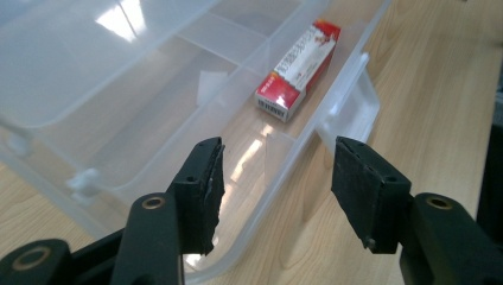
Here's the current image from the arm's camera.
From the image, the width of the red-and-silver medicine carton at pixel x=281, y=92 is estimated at 4.3 centimetres.
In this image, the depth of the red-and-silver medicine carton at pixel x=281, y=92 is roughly 26.2 centimetres.
